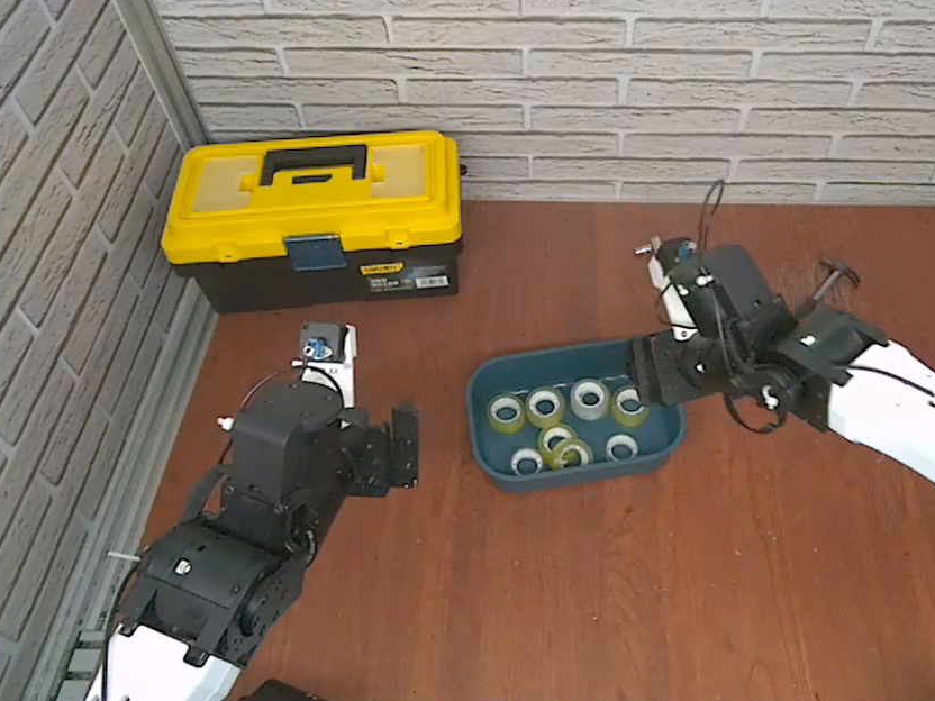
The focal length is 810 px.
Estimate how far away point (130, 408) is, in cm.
102.7
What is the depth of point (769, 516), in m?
0.929
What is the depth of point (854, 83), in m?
1.108
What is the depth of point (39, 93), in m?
0.840
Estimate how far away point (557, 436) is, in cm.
96.7
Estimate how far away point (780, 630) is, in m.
0.850
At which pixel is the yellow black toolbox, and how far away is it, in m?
(264, 221), 0.988 m
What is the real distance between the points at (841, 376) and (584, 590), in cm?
44.9
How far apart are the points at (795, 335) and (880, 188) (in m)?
0.752
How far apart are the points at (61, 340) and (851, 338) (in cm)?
80.5
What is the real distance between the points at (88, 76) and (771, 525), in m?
0.926
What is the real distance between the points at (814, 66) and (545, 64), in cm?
36.0
